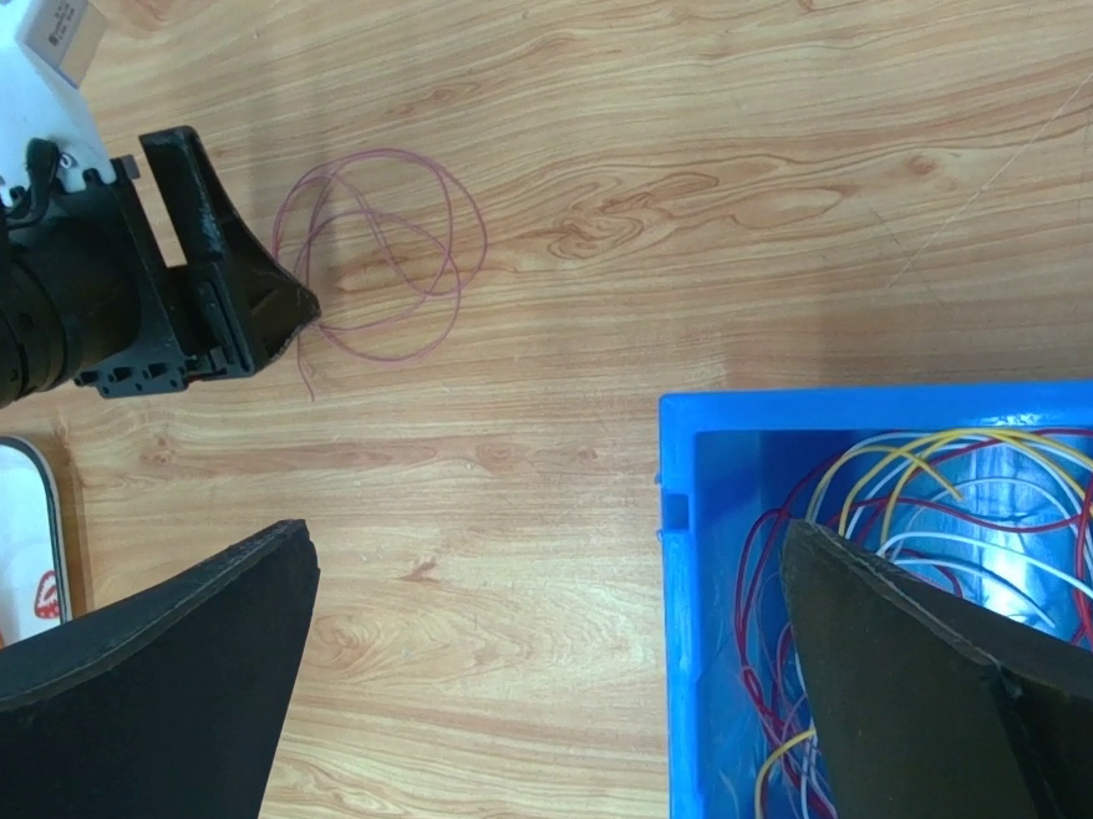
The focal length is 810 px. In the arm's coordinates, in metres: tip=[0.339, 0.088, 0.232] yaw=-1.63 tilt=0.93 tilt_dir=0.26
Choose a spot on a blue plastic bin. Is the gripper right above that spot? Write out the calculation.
Blue plastic bin: pixel (722, 425)
Where the gripper would land: (682, 494)
Gap right in the image ≈ 0.013 m
Gap up in the image ≈ 0.021 m
Image right, in the arm's axes = (cos(yaw), sin(yaw)) = (cos(-1.63), sin(-1.63)) = (-0.059, -0.998)
Image up, in the arm's axes = (-sin(yaw), cos(yaw)) = (0.998, -0.059)
Move = gap right * image right + gap up * image up = 0.013 * (-0.059, -0.998) + 0.021 * (0.998, -0.059) = (0.020, -0.014) m
New position = tip + move = (0.339, 0.088) + (0.020, -0.014) = (0.359, 0.074) m
Length of the move = sqrt(0.020^2 + (-0.014)^2) = 0.024 m
Lined up (within 0.02 m)? 0.024 >= 0.02, so no
